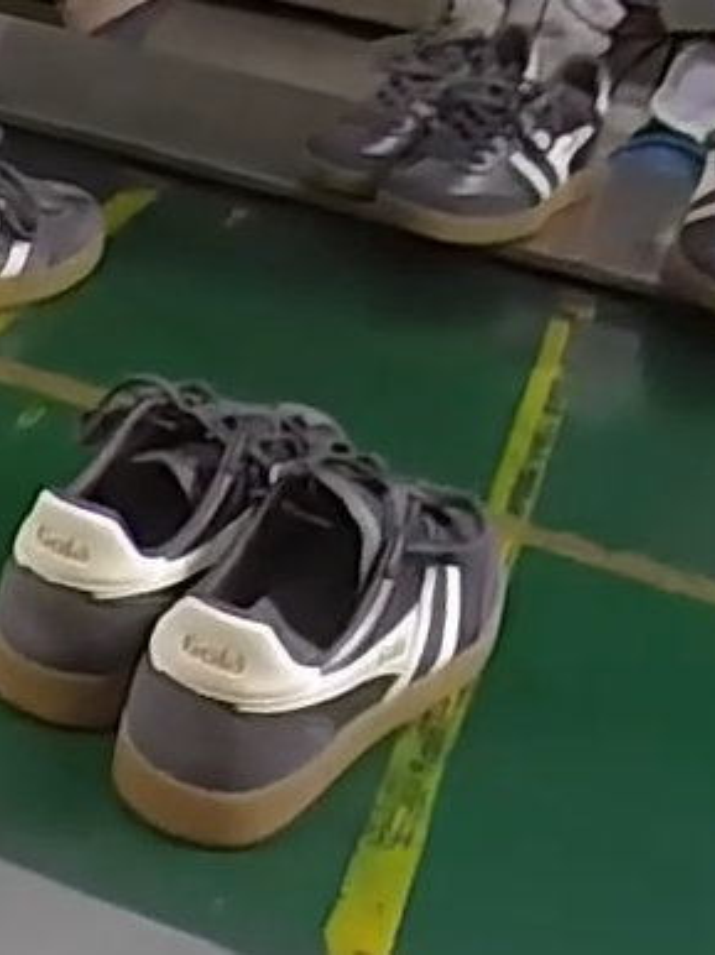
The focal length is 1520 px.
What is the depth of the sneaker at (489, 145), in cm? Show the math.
Opposite edges: (590, 58), (435, 240)
Physical size across the line of sight: about 19.2 cm
Apparent size = sqrt((590 - 435)^2 + (240 - 58)^2) = 239 px
Distance from the camera = focal length * physical size / apparent size = 1520 * 19.2 / 239 = 122.1 cm
